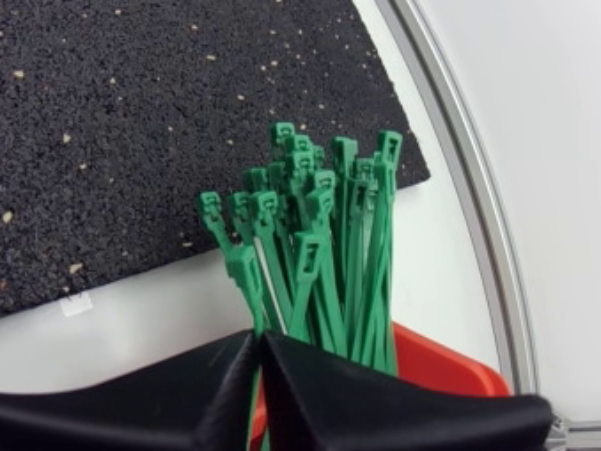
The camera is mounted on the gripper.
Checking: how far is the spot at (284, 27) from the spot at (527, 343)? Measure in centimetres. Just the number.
42.5

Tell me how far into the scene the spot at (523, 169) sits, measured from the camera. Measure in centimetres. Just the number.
41.2

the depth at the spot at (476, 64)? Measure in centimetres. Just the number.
41.9

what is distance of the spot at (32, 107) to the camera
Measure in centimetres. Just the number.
15.2

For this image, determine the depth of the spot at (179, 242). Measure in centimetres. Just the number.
19.0

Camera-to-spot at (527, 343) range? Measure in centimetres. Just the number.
41.3

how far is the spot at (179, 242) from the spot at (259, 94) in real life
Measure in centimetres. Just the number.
11.3

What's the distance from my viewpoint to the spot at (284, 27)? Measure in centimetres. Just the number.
28.2

